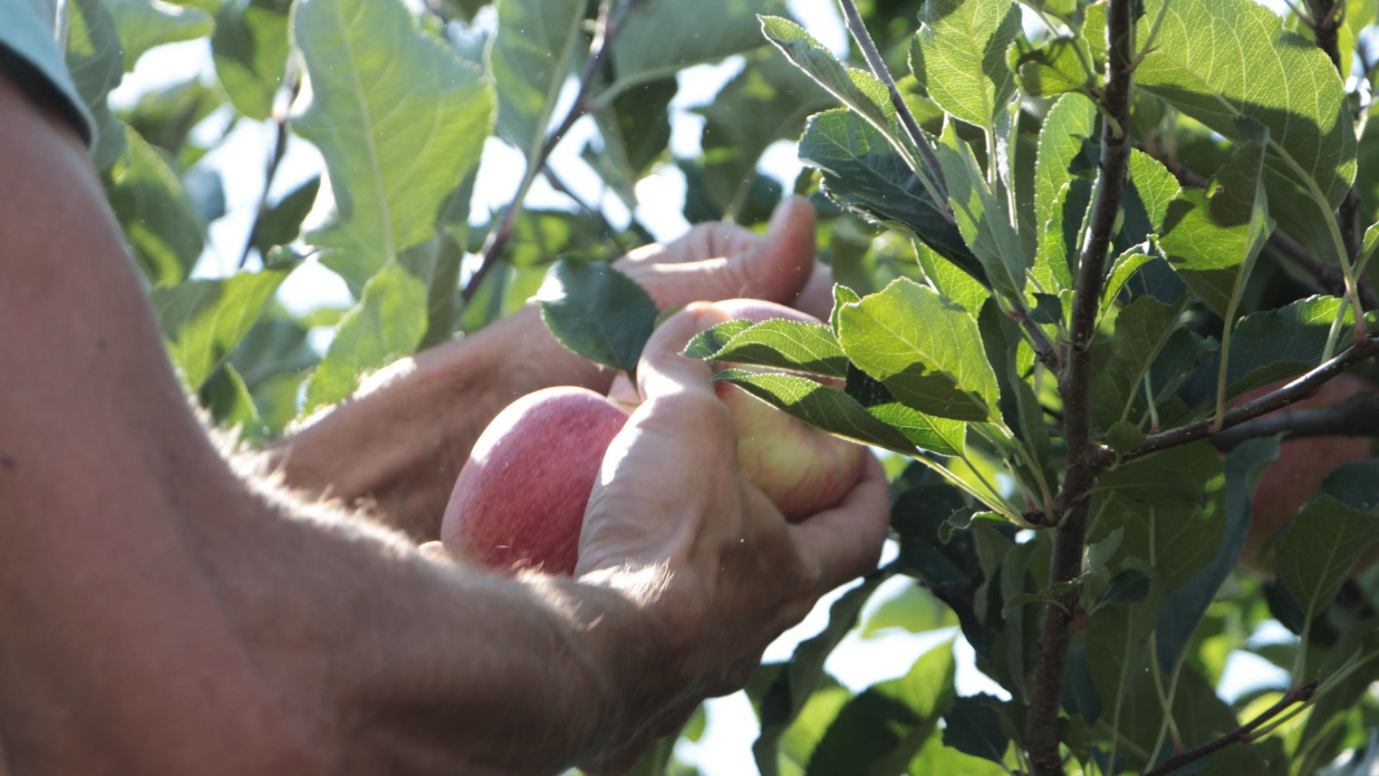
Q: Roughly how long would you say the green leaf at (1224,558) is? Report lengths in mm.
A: 90mm
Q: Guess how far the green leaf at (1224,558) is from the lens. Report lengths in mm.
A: 723mm
